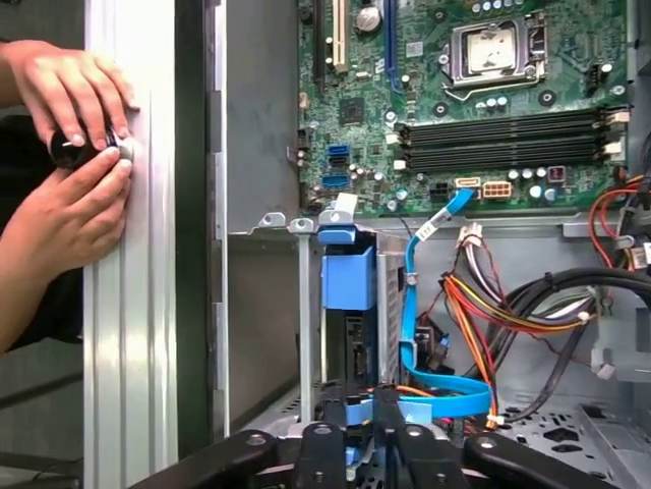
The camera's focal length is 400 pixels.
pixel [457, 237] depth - 32 cm
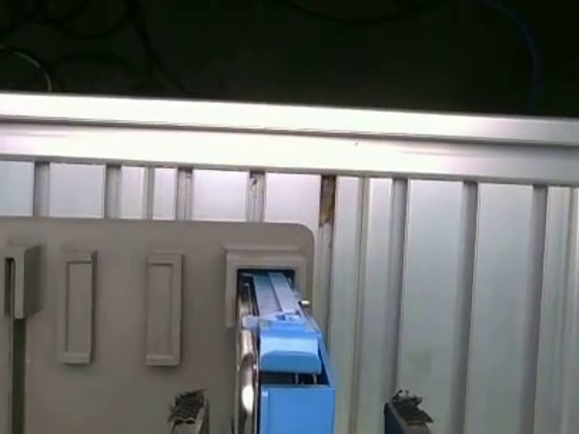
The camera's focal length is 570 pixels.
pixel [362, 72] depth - 113 cm
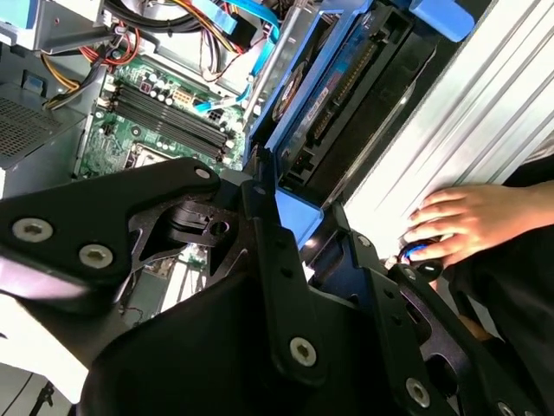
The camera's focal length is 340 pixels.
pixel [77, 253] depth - 6 cm
